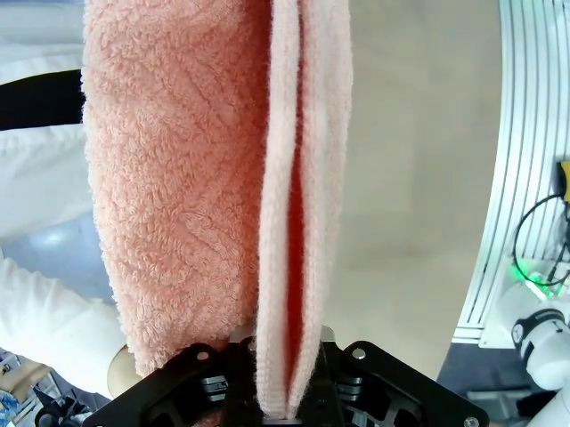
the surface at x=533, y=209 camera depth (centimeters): 54
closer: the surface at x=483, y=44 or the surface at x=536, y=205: surface at x=483, y=44
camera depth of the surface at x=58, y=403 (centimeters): 224
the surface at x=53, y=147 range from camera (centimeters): 38
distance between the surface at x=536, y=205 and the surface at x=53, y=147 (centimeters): 89
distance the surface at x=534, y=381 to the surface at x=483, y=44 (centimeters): 58
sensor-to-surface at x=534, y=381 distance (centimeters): 40
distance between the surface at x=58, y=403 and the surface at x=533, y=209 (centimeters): 374
